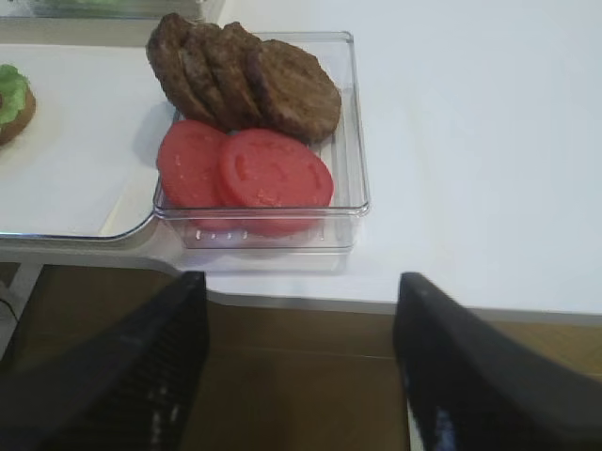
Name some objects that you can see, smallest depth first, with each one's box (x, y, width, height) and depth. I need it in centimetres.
- red tomato slice: [157, 120, 80, 111]; 30.3 cm
- clear plastic container: [153, 33, 217, 221]; 30.5 cm
- red tomato slice: [218, 129, 116, 107]; 31.7 cm
- brown burger patty: [147, 13, 72, 114]; 32.1 cm
- brown burger patty: [182, 23, 58, 107]; 32.3 cm
- brown burger patty: [204, 23, 58, 107]; 33.1 cm
- brown burger patty: [246, 40, 95, 103]; 35.6 cm
- white tray: [0, 44, 174, 195]; 36.3 cm
- brown burger patty: [0, 88, 37, 58]; 37.0 cm
- green lettuce: [0, 65, 28, 63]; 38.0 cm

